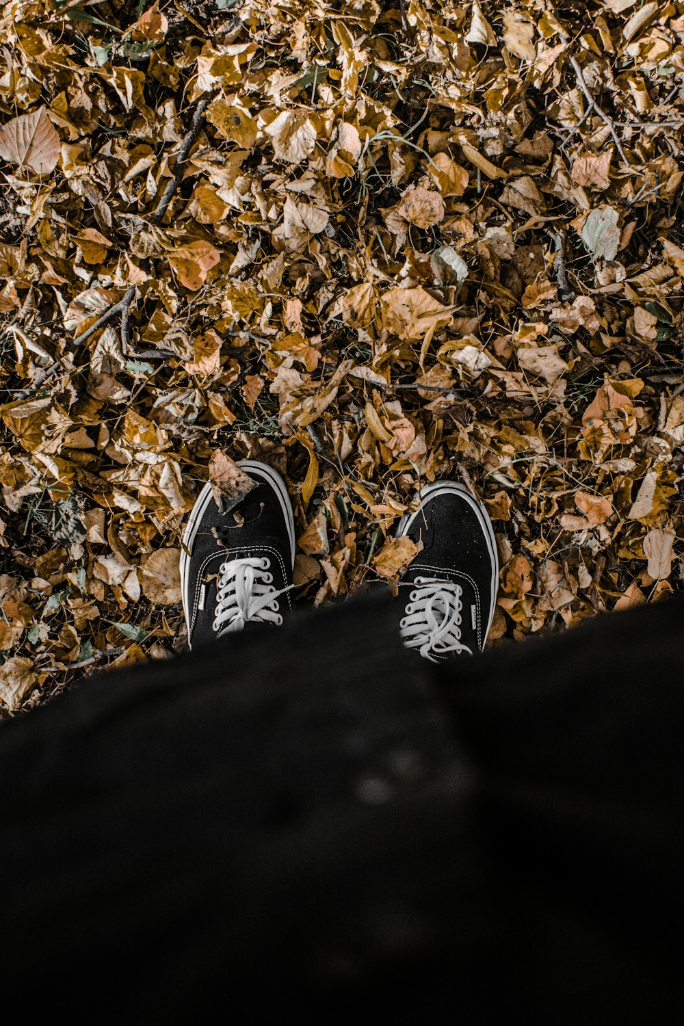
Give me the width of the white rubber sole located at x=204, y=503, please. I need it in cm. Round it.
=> 11 cm
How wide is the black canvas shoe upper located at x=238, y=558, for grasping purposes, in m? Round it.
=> 0.10 m
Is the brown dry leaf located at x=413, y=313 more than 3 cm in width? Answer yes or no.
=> yes
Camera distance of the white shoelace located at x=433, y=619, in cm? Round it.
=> 70 cm
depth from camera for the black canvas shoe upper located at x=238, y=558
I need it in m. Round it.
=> 0.70 m
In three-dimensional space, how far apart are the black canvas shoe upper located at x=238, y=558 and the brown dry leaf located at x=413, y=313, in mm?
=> 273 mm
